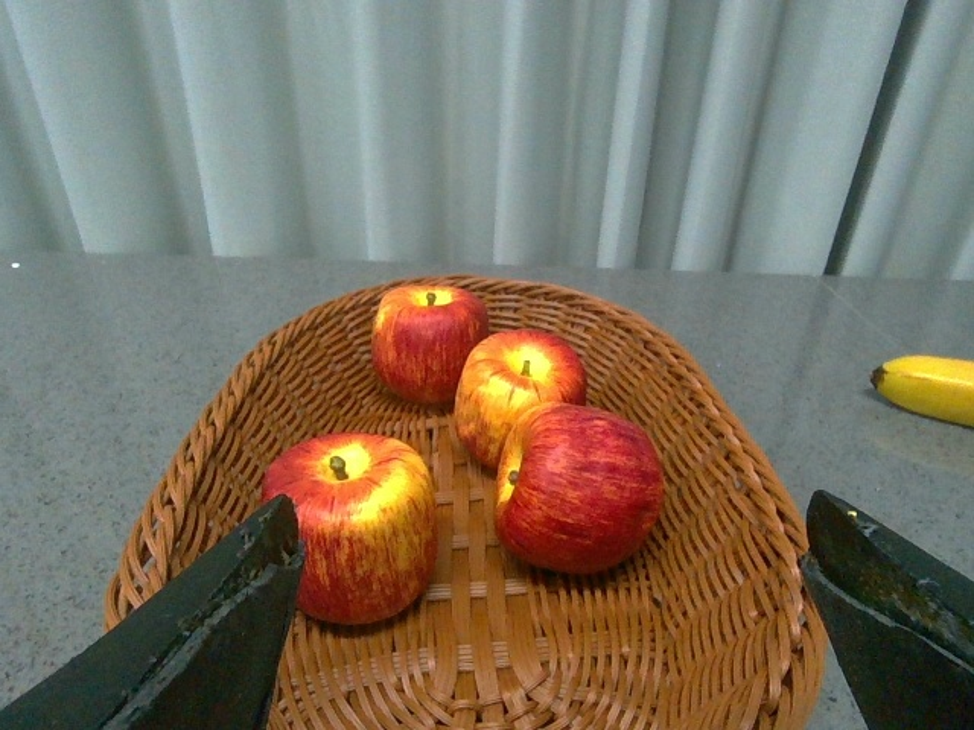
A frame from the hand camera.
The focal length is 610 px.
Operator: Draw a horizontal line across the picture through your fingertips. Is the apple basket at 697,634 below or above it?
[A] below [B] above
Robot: A
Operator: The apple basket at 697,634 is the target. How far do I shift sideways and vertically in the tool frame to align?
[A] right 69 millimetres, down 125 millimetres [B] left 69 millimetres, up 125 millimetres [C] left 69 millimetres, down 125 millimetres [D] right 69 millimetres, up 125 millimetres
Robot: A
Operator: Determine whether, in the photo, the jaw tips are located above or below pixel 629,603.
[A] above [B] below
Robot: A
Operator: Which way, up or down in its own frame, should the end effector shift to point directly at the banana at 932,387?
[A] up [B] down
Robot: B
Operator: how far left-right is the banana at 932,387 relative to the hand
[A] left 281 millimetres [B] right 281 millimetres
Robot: B
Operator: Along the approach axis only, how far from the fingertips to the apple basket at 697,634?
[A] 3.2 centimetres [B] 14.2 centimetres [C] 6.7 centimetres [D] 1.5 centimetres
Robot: C
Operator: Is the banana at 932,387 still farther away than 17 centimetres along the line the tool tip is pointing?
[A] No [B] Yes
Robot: B
